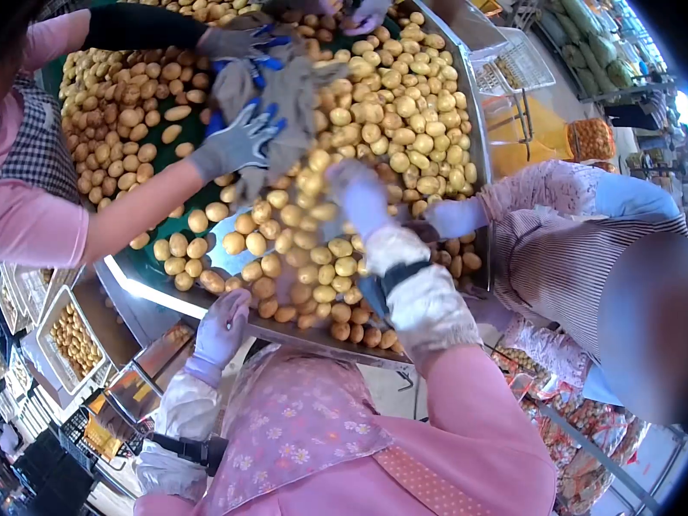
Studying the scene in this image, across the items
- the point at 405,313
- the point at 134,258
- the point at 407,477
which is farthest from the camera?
the point at 134,258

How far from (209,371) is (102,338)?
102.9cm

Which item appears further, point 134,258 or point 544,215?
point 544,215

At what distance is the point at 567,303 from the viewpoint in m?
0.376

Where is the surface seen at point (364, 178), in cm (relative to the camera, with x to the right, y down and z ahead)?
(3.5, -13.4, 43.1)

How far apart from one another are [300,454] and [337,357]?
33.6 cm

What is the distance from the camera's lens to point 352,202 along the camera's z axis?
421 mm

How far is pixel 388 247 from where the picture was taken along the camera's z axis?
15.01 inches

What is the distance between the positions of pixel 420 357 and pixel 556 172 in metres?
0.422

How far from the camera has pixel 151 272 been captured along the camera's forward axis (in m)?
0.462

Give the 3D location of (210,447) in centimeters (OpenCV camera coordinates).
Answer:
(-19.7, 28.2, 28.0)

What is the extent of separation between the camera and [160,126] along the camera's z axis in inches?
17.34

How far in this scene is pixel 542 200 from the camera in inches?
15.65

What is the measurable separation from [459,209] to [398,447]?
16.35 inches

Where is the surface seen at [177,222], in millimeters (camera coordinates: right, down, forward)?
(-344, -79, 467)

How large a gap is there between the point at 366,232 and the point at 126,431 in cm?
107.0

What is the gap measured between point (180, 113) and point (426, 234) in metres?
0.571

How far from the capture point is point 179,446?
0.792ft

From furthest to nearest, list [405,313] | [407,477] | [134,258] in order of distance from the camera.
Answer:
[134,258] > [405,313] > [407,477]

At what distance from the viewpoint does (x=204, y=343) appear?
34.7 centimetres

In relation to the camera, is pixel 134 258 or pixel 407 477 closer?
pixel 407 477

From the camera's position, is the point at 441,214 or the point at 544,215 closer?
the point at 441,214

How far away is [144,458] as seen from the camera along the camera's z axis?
19.6 cm
